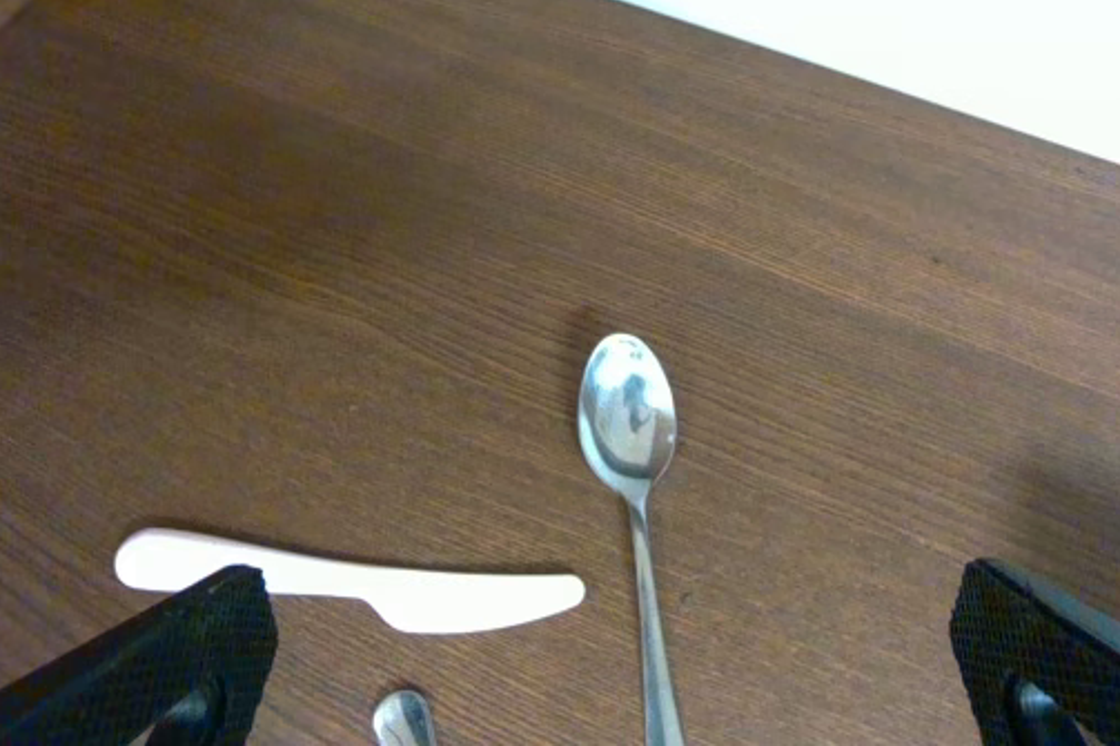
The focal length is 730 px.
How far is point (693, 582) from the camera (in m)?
0.286
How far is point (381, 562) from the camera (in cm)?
28.3
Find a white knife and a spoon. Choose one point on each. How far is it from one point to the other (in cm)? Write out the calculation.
White knife: at (430, 602), depth ≈ 27.6 cm
Spoon: at (624, 399), depth ≈ 29.6 cm
Difference in the image plane ≈ 10.6 cm
Depth difference = 29.6 - 27.6 = 2.0 cm
Total distance = sqrt(difference in the image plane^2 + depth difference^2) = sqrt(10.6^2 + 2.0^2) = 10.8 cm
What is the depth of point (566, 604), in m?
0.279
